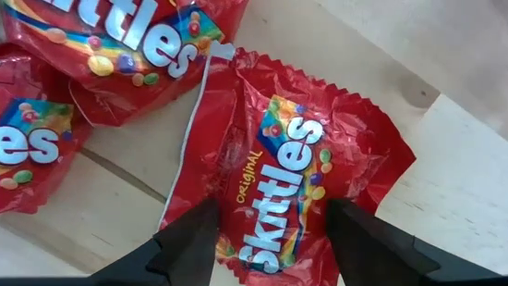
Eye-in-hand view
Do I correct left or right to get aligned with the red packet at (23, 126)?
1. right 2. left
2.
